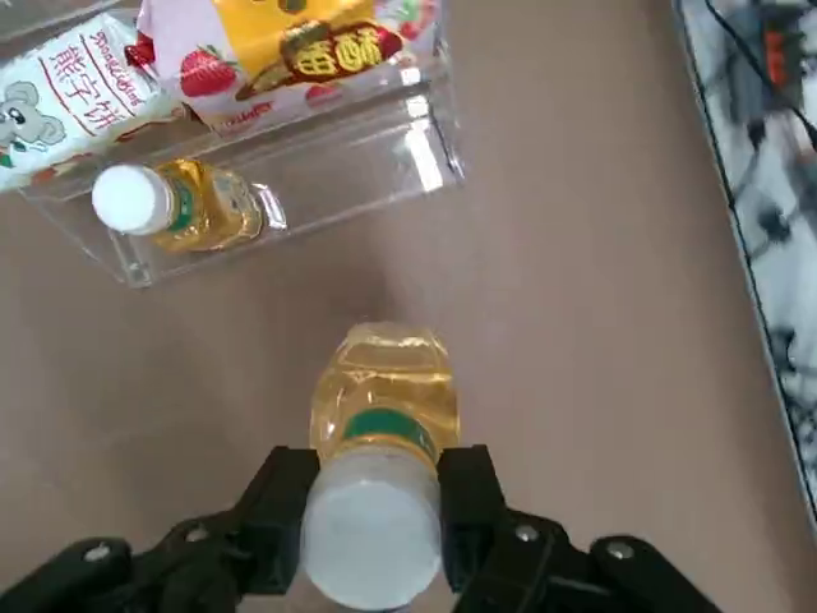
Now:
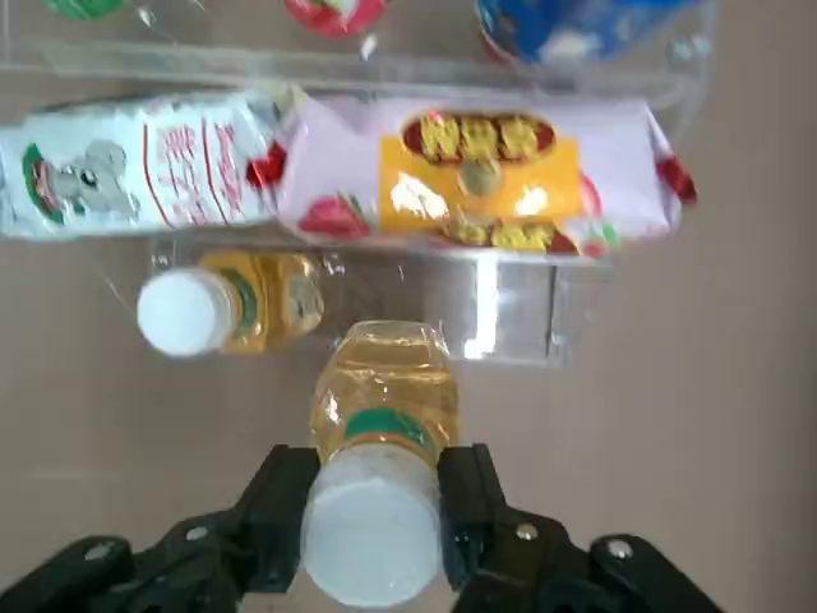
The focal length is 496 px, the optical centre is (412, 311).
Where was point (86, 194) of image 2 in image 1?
[19, 131]
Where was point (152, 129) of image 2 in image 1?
[46, 59]
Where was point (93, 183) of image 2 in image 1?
[20, 118]
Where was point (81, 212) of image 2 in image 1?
[22, 149]
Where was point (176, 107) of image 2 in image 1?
[57, 37]
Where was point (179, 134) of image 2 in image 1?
[67, 54]
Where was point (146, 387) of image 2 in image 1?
[147, 339]
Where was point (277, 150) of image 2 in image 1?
[144, 38]
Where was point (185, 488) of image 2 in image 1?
[213, 410]
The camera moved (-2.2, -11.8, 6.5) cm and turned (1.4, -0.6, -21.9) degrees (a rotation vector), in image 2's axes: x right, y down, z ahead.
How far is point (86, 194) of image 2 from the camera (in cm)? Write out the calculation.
Same point in image 1: (19, 131)
Lens distortion: small
Corrected for the turn = (19, 131) rotated by (-1.4, 0.6, 21.9) degrees = (123, 16)
Disparity in y = 16 - 194 = -178 px
Pixels from centre = 16 - 311 = -295 px
Depth = (focal length * move down - pixels from centre * move ahead) / disparity = (496 * (-11.8) - (-295) * 6.5) / (-178) = (-5852.8 - (-1917.5)) / (-178) = -3935.3 / (-178) = 22.1 cm
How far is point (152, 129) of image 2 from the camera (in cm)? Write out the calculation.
Same point in image 1: (46, 59)
Lens distortion: small
Corrected for the turn = (46, 59) rotated by (-1.4, 0.6, 21.9) degrees = (174, -39)
Disparity in y = -39 - 129 = -168 px
Pixels from centre = -39 - 311 = -350 px
Depth = (focal length * move down - pixels from centre * move ahead) / disparity = (496 * (-11.8) - (-350) * 6.5) / (-168) = (-5852.8 - (-2275)) / (-168) = -3577.8 / (-168) = 21.3 cm
